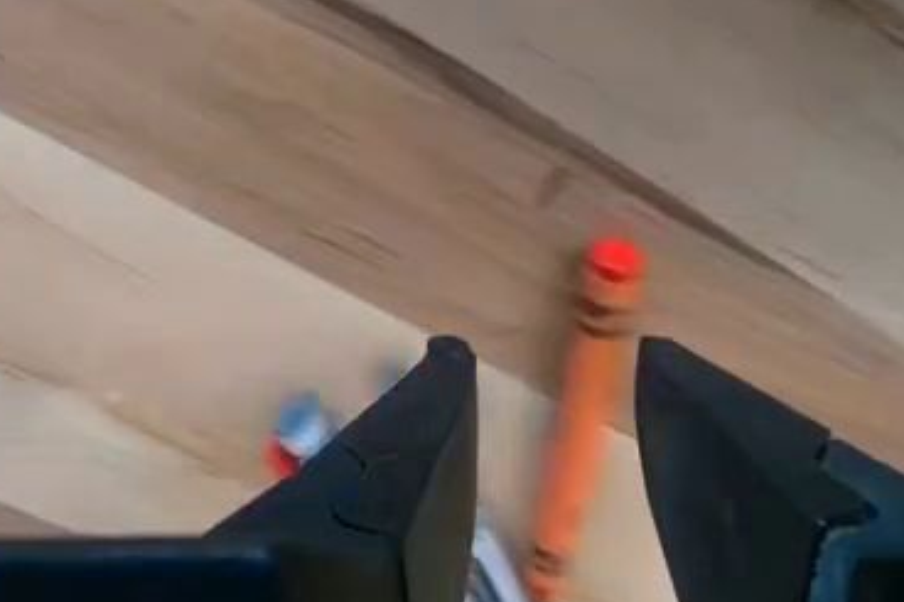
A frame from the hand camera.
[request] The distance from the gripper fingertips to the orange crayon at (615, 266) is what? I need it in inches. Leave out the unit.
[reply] 0.9
